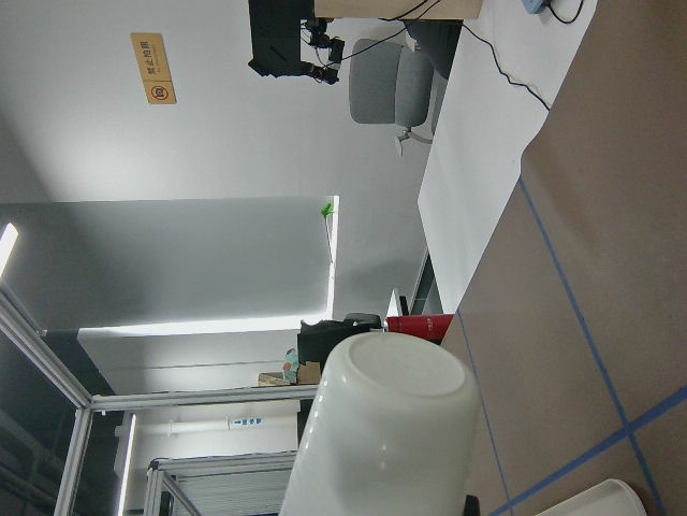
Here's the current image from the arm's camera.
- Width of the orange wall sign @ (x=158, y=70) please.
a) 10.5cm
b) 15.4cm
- b
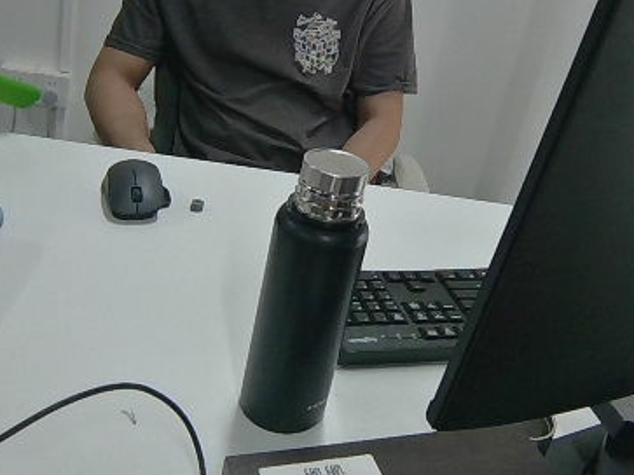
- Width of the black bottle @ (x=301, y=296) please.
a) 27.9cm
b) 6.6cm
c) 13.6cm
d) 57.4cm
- b
